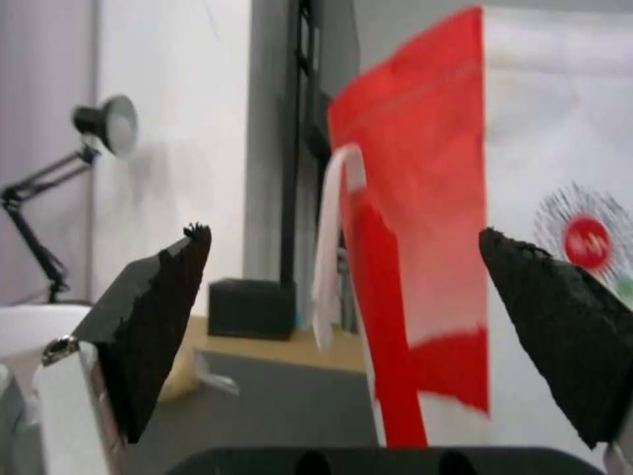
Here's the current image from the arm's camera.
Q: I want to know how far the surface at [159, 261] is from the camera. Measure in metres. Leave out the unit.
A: 0.094
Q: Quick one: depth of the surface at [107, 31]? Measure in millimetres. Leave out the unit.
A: 1015
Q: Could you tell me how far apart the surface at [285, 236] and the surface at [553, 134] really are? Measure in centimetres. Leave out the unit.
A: 90.1
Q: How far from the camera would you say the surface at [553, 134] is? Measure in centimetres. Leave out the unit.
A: 14.7
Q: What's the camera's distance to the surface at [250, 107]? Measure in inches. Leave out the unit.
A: 36.9
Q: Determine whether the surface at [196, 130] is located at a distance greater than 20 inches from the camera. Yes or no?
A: Yes
